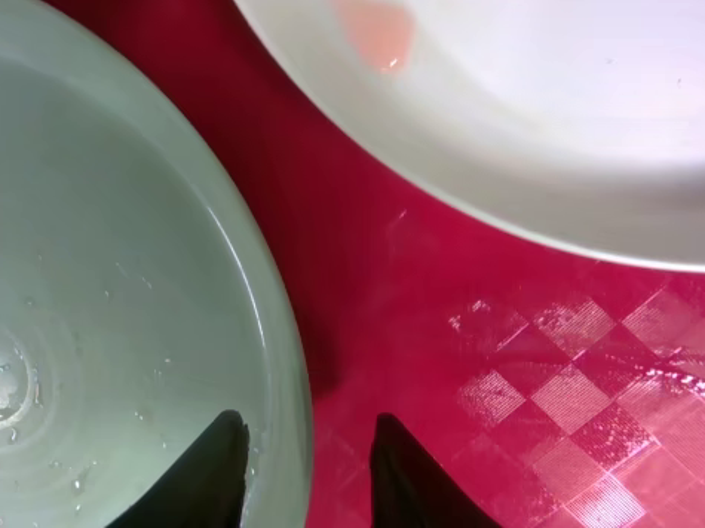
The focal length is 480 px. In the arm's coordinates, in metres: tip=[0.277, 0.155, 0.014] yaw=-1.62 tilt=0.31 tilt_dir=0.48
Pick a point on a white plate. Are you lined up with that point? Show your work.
White plate: at (573, 111)
Where the gripper would land: (318, 389)
Error right in the image ≈ 0.050 m
Error up in the image ≈ 0.063 m
Image right, in the arm's axes = (cos(yaw), sin(yaw)) = (cos(-1.62), sin(-1.62)) = (-0.049, -0.999)
Image up, in the arm's axes = (-sin(yaw), cos(yaw)) = (0.999, -0.049)
Move = error right × image right + error up × image up = 0.050 × (-0.049, -0.999) + 0.063 × (0.999, -0.049) = (0.060, -0.053) m
Goal = tip + move = (0.277, 0.155) + (0.060, -0.053) = (0.337, 0.102) m
Distance to move = √(0.060² + (-0.053)²) = 0.080 m
Lined up (within 0.02 m)? 0.080 ≥ 0.02, so no
